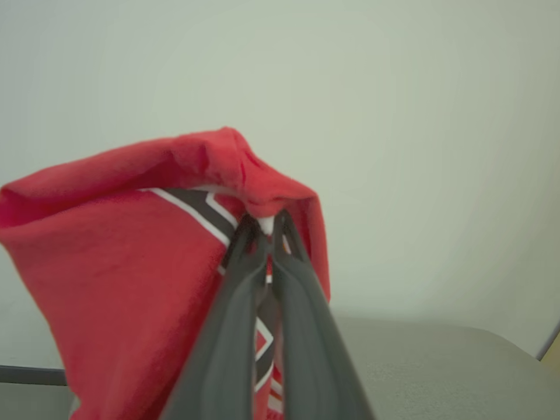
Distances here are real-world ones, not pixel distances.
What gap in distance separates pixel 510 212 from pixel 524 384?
1.158 ft

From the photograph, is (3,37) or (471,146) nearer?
(3,37)

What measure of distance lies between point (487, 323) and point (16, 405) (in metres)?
1.103

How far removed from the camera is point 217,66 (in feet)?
1.527

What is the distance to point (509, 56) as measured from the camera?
554 mm

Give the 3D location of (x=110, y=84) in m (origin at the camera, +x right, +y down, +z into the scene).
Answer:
(-0.272, -0.203, 0.437)

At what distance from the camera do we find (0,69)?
390 millimetres

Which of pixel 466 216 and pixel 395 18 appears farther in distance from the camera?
pixel 466 216

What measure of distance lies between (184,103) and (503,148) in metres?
0.642

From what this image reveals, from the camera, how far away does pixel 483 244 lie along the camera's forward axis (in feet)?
2.292

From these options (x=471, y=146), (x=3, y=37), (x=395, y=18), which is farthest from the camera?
(x=471, y=146)

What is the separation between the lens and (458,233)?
26.69 inches

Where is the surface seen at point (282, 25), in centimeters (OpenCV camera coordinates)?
(0.4, -30.1, 46.5)

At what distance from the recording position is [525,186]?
2.178 feet

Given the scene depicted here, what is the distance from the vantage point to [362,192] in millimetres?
606

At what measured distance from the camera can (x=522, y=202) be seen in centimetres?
67.8

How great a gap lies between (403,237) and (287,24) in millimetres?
487

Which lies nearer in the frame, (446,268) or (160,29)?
(160,29)

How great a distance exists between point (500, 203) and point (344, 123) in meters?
0.412

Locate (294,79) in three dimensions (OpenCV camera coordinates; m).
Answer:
(0.025, -0.228, 0.500)

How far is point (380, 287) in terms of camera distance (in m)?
0.697

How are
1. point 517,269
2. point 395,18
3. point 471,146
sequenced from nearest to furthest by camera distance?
point 395,18 < point 471,146 < point 517,269

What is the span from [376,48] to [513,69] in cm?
27.9
